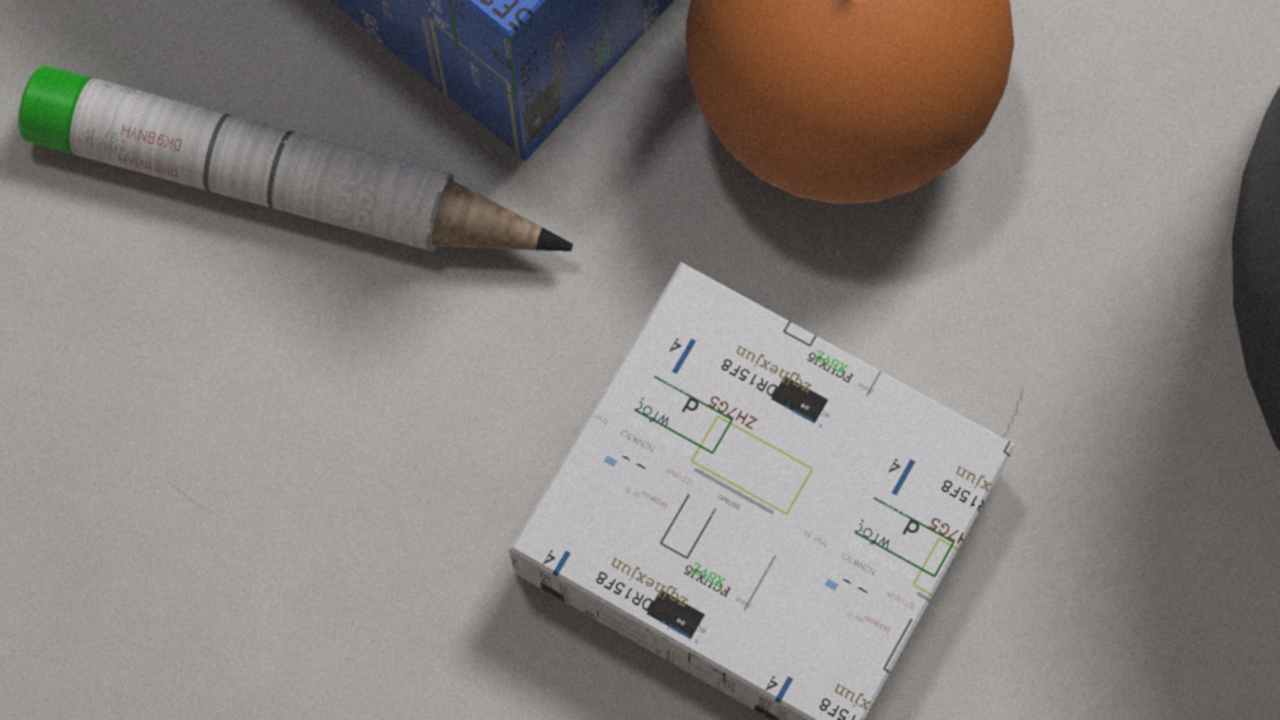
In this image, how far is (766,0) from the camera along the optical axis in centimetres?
59.8

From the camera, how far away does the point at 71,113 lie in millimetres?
641

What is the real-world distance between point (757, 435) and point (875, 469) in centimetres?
2.7

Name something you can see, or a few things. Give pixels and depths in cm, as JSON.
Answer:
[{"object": "box", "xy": [759, 505], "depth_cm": 60.4}]

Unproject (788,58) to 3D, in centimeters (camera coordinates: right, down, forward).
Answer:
(3.2, -6.6, 59.5)

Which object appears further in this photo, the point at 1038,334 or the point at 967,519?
the point at 1038,334

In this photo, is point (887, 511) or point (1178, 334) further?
point (1178, 334)

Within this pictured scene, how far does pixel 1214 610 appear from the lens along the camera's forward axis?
62.7 cm

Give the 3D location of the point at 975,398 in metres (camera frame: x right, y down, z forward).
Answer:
(0.079, 0.009, 0.640)

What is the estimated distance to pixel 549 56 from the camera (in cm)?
61.3

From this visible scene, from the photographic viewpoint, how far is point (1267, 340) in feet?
2.02

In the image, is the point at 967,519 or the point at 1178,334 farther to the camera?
the point at 1178,334

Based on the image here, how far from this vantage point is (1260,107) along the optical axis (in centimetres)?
65.9

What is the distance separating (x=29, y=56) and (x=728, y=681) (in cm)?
23.0

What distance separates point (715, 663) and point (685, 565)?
0.02 metres

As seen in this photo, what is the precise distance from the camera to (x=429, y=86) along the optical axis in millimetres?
661

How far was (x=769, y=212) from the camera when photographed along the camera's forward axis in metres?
0.65
